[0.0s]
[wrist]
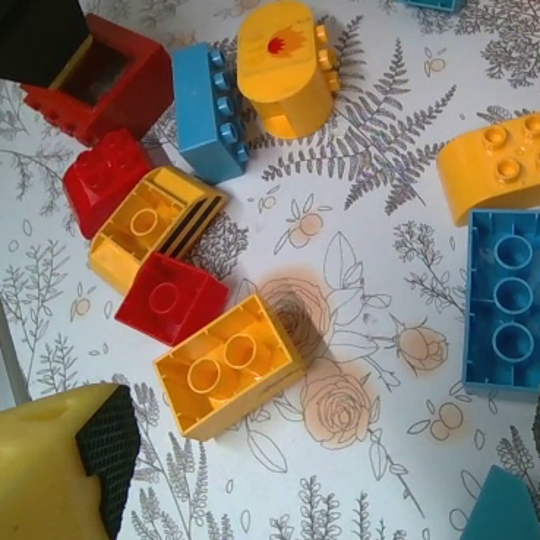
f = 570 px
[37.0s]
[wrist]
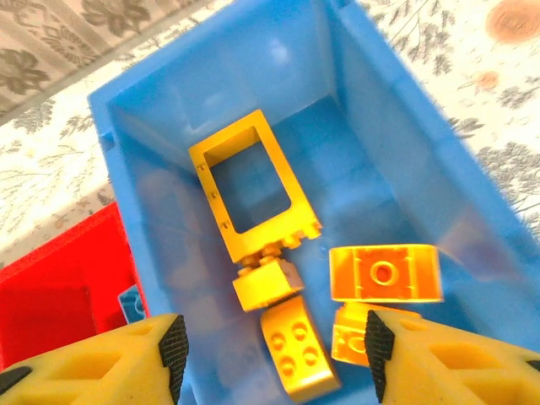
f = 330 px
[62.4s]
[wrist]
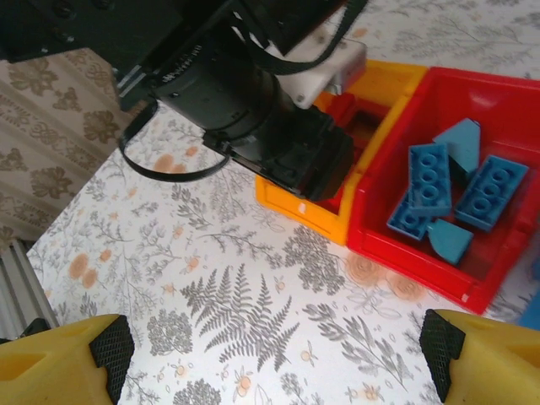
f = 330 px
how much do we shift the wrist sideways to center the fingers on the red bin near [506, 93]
Right by 7.7 inches.
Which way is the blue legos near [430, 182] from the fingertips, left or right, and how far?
Right by 5.3 inches.
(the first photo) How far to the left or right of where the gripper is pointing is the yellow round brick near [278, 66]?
Left by 0.9 inches.
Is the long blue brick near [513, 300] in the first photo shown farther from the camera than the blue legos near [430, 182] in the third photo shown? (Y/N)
N.
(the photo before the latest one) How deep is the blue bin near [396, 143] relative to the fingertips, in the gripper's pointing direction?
4.0 inches.
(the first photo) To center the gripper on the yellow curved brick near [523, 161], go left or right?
Right.
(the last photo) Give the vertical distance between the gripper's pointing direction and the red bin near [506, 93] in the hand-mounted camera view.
Up by 1.5 inches.
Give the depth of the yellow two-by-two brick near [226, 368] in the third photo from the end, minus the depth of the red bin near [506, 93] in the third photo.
-2.3 inches.
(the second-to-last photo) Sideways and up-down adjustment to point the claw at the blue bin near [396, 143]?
Right by 2.6 inches, up by 1.0 inches.
